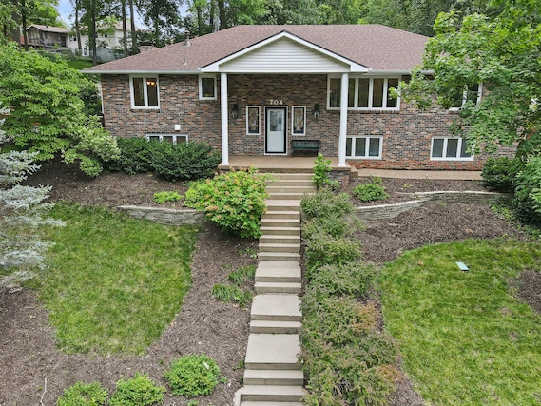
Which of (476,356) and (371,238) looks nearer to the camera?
(476,356)

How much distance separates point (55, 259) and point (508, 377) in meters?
9.31

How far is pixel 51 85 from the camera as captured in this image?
1209cm

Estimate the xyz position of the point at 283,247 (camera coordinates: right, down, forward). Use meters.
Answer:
(0.33, 1.09, 10.24)

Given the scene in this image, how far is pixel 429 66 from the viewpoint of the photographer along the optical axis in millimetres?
9121

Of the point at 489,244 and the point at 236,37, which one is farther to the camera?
the point at 236,37

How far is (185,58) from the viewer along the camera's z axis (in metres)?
15.7

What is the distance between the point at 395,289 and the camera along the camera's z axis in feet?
29.3

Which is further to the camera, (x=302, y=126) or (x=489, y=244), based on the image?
(x=302, y=126)

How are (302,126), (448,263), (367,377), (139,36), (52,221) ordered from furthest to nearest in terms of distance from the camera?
(139,36) → (302,126) → (448,263) → (52,221) → (367,377)

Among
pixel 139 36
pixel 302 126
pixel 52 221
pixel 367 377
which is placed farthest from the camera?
pixel 139 36

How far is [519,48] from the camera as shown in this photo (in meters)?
8.06

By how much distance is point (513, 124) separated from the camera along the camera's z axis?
839 cm

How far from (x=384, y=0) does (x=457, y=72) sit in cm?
3400

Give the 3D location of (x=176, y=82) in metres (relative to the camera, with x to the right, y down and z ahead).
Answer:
(-3.45, -4.43, 15.36)

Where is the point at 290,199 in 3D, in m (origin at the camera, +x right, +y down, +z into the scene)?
(0.58, -0.11, 12.10)

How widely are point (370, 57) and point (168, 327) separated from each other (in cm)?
1221

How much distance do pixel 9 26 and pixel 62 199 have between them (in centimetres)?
1593

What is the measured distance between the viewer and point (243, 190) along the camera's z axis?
1016 cm

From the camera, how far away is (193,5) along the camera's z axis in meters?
30.1

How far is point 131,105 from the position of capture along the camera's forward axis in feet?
51.2

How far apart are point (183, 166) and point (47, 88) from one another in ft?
14.0

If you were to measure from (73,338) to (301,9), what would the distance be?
2894 centimetres
